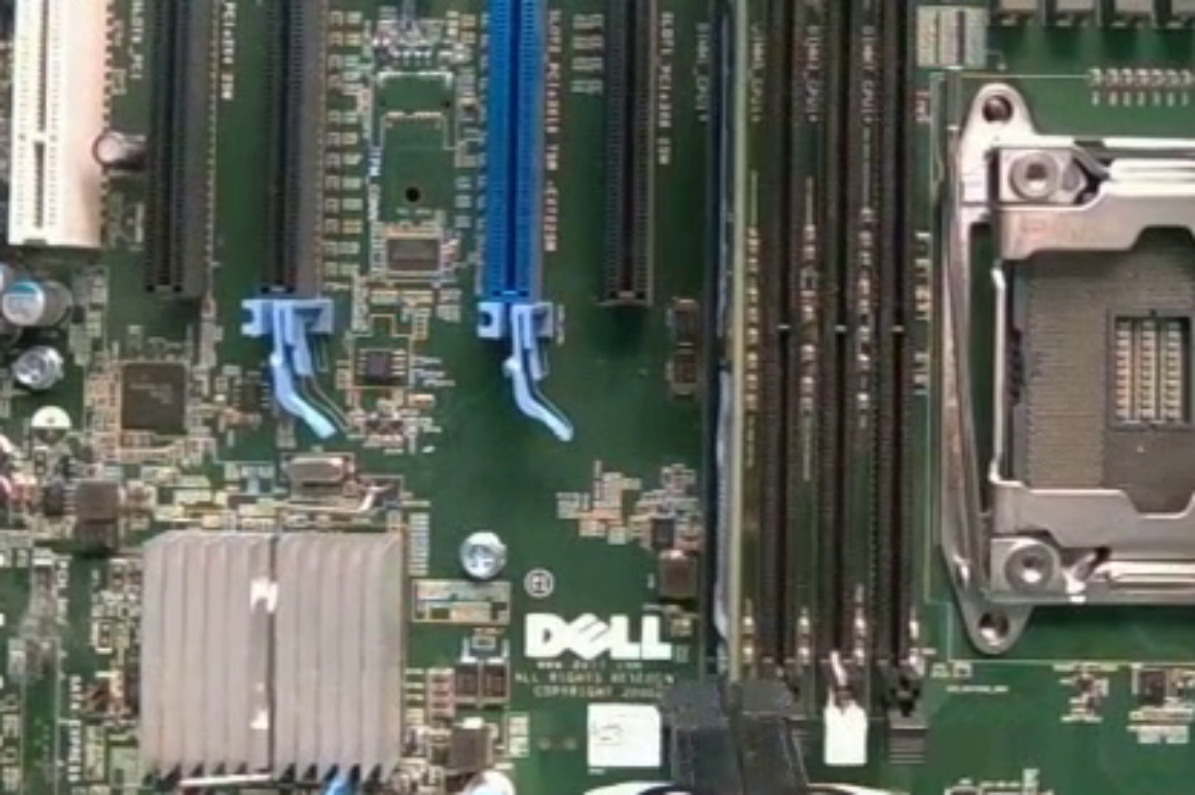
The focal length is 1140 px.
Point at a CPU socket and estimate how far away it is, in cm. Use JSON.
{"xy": [1147, 398], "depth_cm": 20.6}
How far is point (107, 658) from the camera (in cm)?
20.8
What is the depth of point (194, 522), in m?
0.21
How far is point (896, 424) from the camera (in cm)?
20.7
